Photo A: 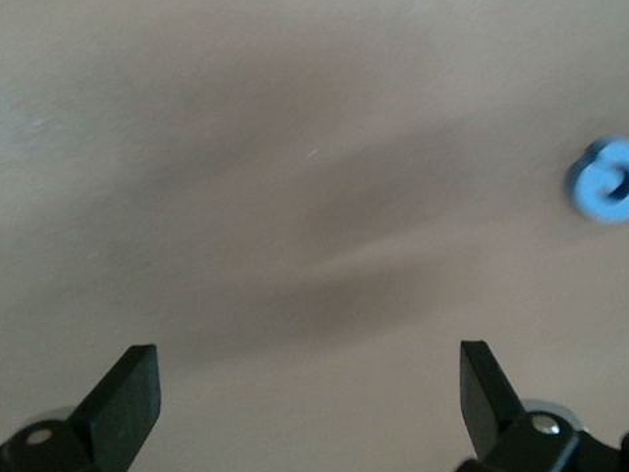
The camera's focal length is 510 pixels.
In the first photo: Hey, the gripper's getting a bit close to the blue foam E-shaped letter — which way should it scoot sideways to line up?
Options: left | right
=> right
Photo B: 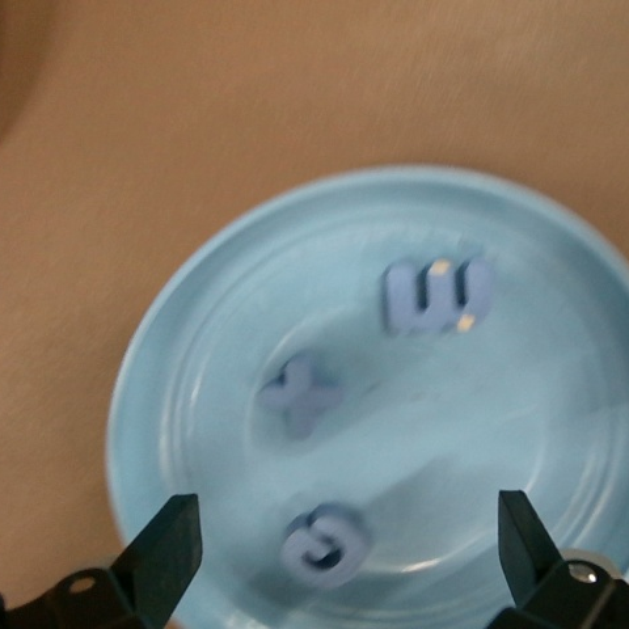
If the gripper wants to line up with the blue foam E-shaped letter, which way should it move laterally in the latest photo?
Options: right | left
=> right
